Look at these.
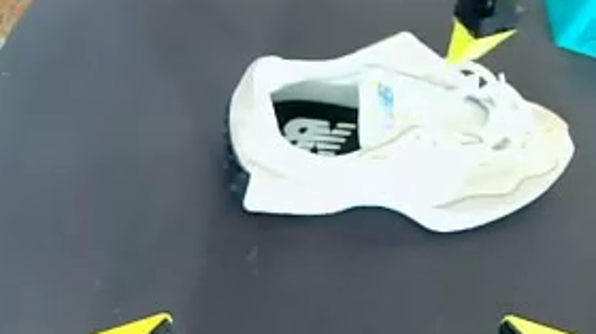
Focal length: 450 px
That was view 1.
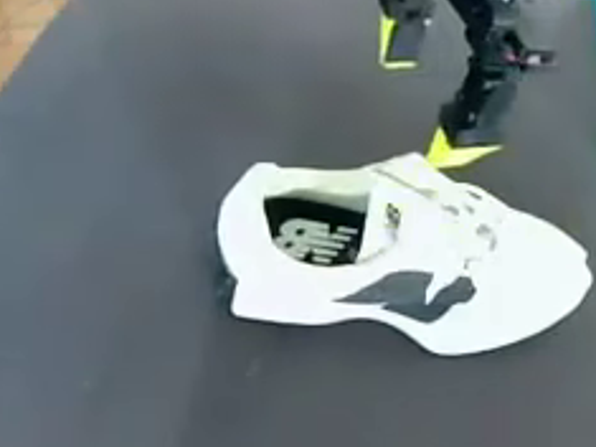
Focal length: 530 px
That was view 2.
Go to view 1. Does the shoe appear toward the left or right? right
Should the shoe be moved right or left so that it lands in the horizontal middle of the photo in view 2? left
